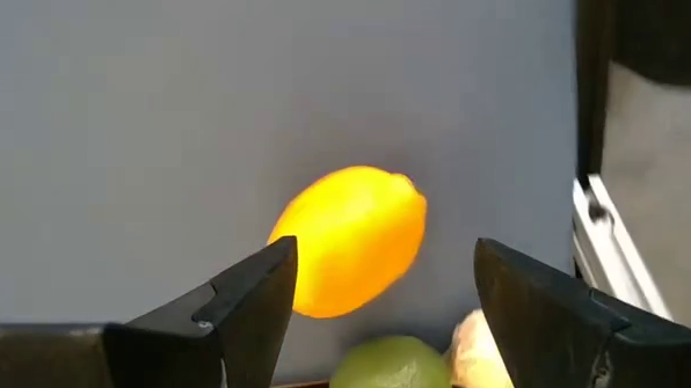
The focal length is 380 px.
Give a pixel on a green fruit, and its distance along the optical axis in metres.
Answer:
(392,367), 0.176 metres

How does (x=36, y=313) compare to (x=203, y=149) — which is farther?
(x=36, y=313)

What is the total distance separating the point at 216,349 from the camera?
0.061 meters

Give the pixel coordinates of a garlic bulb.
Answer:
(484, 354)

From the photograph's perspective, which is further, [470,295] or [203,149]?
[470,295]

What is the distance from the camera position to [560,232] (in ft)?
0.649

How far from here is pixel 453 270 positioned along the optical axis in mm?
203

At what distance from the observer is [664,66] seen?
173mm

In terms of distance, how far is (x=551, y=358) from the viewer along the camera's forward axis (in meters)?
0.072

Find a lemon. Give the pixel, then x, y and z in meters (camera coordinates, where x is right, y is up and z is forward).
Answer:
[351,239], at (0.002, -0.016, 0.130)

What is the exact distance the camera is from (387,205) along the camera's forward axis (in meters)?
0.132

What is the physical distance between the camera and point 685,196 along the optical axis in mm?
193

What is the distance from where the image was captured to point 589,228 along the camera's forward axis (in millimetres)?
186

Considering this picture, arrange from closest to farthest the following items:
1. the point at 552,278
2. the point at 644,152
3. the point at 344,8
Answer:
the point at 552,278 < the point at 344,8 < the point at 644,152

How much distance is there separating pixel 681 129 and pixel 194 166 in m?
0.239

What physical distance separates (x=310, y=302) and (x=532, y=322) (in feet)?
0.264

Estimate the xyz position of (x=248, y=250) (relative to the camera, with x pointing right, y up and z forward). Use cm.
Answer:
(-5.0, -2.9, 19.3)

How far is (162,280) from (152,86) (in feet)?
0.322

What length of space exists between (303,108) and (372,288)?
86 mm

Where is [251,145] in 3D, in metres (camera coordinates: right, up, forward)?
(-0.044, 0.023, 0.177)
